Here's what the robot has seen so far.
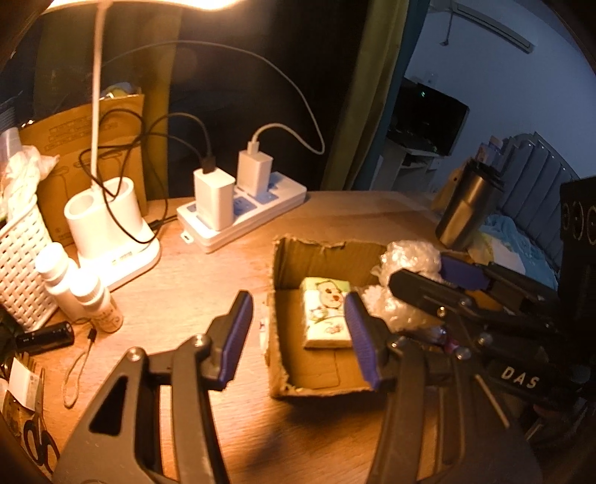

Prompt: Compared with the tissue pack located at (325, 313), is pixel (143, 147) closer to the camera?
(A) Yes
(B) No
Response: B

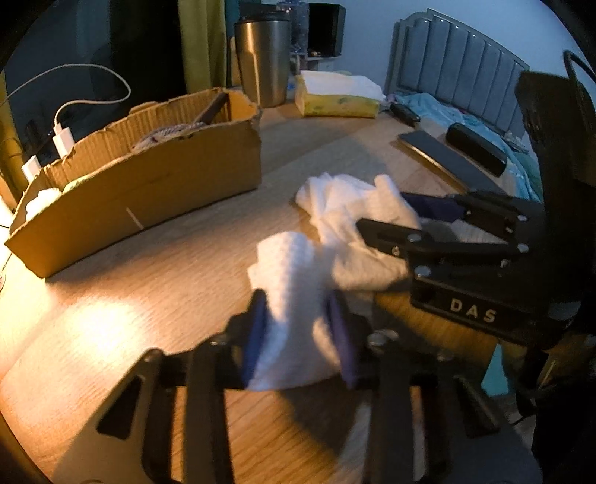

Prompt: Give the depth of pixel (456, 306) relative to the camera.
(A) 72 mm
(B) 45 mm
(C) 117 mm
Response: A

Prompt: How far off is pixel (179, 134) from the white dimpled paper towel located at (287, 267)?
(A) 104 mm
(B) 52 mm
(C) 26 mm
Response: A

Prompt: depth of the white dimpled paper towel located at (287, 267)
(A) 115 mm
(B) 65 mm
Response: A

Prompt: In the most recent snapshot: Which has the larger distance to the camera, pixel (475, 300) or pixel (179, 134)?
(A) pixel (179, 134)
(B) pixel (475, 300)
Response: A

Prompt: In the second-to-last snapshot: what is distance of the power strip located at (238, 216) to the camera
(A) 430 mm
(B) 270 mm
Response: B

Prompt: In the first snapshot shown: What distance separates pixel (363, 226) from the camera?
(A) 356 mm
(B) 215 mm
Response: A

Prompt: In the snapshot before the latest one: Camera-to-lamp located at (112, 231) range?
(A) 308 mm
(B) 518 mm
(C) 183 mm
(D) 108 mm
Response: C

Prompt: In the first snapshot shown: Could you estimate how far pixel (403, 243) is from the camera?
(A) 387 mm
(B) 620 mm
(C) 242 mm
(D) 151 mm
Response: D

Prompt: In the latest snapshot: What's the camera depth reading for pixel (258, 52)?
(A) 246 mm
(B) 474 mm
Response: A

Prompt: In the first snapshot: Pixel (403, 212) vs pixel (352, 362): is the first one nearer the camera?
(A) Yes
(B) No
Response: B

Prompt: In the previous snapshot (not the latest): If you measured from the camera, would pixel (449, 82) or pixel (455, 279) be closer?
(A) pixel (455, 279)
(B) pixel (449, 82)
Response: A

